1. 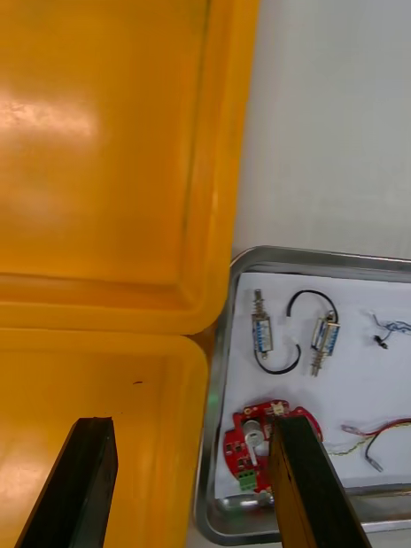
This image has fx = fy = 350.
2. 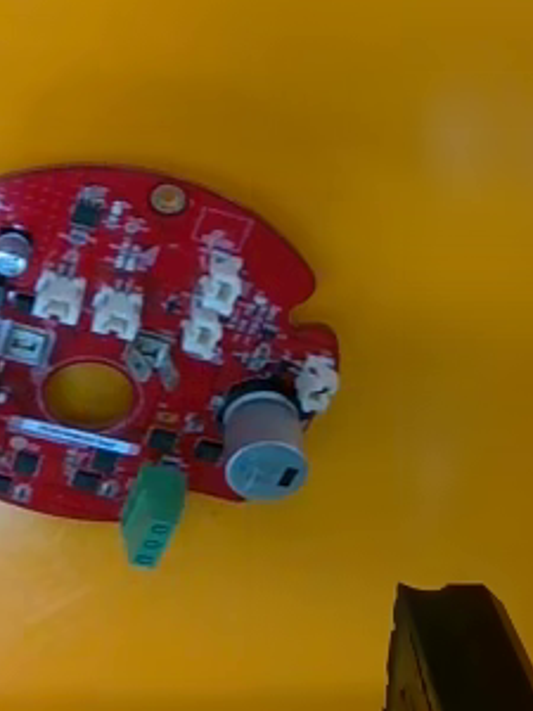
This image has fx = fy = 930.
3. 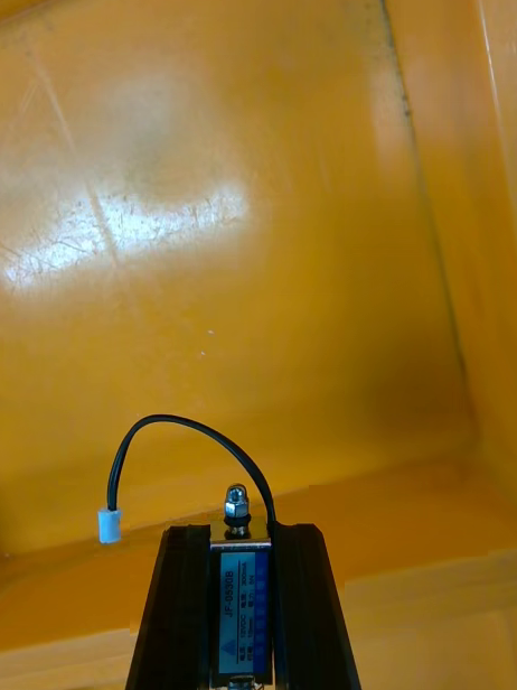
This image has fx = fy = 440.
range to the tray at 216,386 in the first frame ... 28.2 cm
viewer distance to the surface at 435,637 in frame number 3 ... 28.3 cm
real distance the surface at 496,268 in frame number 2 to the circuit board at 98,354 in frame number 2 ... 8.5 cm
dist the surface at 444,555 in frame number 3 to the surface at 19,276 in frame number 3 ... 24.1 cm
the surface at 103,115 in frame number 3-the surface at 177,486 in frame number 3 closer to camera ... the surface at 103,115 in frame number 3
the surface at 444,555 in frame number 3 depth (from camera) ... 19.0 cm
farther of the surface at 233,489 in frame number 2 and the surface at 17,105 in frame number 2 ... the surface at 233,489 in frame number 2
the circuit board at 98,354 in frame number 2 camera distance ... 18.5 cm
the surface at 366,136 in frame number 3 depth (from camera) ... 19.9 cm
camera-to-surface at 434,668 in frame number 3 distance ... 29.0 cm
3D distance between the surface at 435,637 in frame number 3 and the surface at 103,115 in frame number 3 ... 35.4 cm
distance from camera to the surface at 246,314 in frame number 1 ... 30.3 cm
